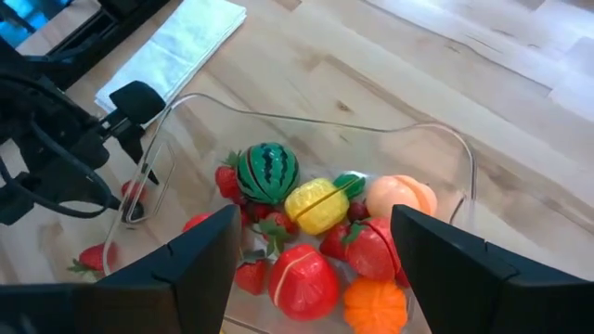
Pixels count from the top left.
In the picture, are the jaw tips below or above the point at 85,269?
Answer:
above
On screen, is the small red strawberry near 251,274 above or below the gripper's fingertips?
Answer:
below
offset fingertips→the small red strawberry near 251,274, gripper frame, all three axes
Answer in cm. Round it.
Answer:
5 to the left, 13 down, 13 forward
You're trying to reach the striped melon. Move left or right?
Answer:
left
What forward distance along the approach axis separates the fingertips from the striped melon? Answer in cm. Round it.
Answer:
16
